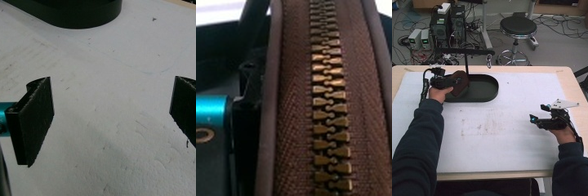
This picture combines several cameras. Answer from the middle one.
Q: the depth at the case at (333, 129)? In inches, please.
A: 2.9in
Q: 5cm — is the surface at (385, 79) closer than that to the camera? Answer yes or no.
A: no
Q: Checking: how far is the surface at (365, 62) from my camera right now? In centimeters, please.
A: 8.3cm
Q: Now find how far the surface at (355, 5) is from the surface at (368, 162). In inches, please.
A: 1.8in
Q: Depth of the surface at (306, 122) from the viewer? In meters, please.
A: 0.075m
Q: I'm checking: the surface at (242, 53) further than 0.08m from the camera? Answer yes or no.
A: yes
